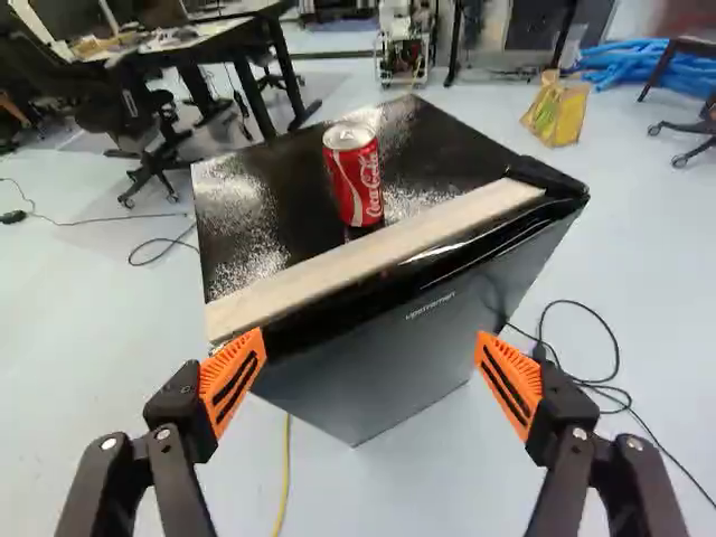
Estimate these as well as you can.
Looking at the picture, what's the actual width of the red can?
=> roughly 5.5 centimeters
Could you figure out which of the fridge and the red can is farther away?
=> the fridge
